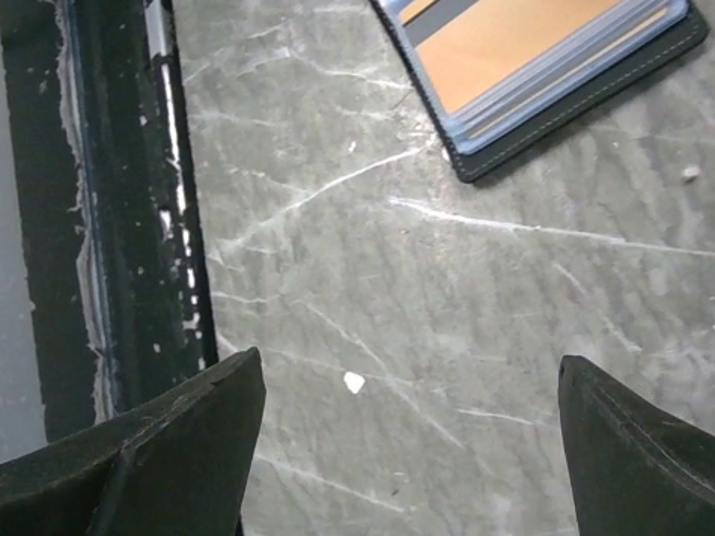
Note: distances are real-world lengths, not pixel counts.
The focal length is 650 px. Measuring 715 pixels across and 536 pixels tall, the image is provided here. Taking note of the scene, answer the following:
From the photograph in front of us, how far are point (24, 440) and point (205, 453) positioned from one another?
1.058ft

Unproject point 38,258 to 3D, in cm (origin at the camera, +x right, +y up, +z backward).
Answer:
(-17.6, 0.5, -38.6)

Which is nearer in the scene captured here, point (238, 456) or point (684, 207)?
point (238, 456)

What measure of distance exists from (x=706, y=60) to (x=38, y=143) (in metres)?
0.345

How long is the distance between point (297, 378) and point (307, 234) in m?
0.066

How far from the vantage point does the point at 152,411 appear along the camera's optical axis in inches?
4.31

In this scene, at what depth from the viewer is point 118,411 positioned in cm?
35.5

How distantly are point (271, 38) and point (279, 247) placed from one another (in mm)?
100

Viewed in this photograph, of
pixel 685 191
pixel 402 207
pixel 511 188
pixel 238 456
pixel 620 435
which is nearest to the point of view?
pixel 620 435

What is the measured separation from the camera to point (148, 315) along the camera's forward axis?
349 mm

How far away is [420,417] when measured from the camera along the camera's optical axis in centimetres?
27.2

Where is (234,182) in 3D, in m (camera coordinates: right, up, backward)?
(-0.058, 0.041, -0.326)

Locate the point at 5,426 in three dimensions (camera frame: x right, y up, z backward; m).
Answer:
(-0.201, -0.092, -0.396)

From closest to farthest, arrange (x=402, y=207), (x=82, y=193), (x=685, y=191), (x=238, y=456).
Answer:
(x=238, y=456) < (x=685, y=191) < (x=402, y=207) < (x=82, y=193)

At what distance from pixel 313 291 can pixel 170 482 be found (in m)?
0.202

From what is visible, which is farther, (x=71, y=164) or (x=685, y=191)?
(x=71, y=164)

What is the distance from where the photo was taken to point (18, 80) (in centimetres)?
40.0

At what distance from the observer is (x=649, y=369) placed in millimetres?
228

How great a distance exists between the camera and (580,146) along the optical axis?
9.62 inches

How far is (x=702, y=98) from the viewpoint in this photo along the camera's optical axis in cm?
22.4

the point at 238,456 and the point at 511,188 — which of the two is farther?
the point at 511,188

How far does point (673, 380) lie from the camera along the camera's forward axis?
0.224 meters

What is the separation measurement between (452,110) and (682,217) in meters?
0.095
